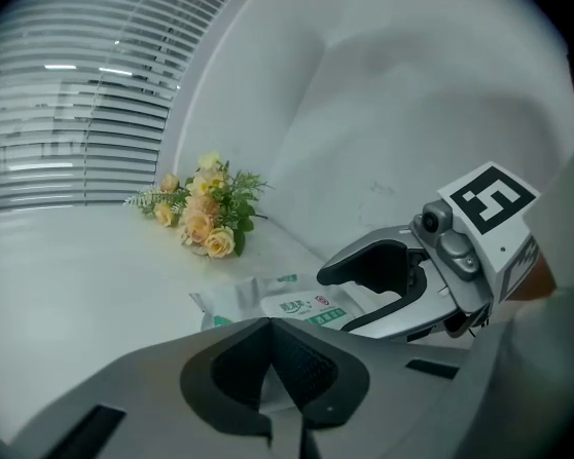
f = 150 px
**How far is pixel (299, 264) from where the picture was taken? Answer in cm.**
31.8

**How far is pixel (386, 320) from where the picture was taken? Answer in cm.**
9.2

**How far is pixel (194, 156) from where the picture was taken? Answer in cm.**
30.8

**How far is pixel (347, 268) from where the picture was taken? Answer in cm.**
16.4

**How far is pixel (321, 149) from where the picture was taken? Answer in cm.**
40.2

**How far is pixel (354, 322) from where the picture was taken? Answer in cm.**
10.4

